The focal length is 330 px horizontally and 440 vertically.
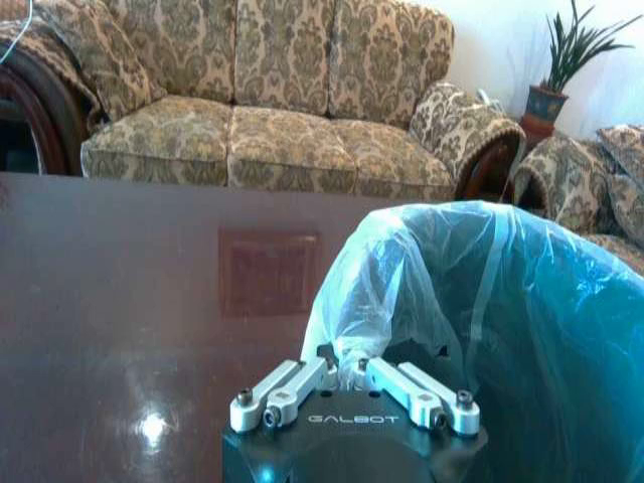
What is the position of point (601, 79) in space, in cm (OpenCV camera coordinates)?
(229.7, -101.8, 270.9)

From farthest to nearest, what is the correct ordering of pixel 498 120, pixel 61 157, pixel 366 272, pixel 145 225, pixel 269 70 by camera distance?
pixel 269 70 → pixel 498 120 → pixel 61 157 → pixel 145 225 → pixel 366 272

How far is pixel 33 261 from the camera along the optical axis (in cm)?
63.4

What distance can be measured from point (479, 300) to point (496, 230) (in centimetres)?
4.9

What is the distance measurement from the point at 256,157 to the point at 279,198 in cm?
38.1

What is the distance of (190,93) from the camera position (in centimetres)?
167.8

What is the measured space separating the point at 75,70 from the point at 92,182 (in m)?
0.577

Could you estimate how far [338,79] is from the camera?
1.846 meters

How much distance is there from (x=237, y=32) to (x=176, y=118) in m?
0.538

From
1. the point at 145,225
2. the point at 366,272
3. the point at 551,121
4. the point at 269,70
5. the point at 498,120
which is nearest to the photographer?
the point at 366,272

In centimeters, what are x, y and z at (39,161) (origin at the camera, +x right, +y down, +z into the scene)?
(-106.9, -22.6, 120.7)

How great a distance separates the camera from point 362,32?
1.814 meters

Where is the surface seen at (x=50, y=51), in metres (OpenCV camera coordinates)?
(-0.981, -0.508, 1.155)

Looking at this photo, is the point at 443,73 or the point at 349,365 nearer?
the point at 349,365

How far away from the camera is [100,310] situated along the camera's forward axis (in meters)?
0.573

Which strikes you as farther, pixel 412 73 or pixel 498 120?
pixel 412 73

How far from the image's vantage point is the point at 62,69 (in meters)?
1.165

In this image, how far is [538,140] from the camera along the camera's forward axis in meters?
2.240

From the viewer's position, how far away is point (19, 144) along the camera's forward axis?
1.229 metres

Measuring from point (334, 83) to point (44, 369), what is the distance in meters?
1.664

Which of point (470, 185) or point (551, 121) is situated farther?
point (551, 121)

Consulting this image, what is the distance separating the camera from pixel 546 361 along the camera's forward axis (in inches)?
10.72

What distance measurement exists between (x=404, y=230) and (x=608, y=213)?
64.13 inches
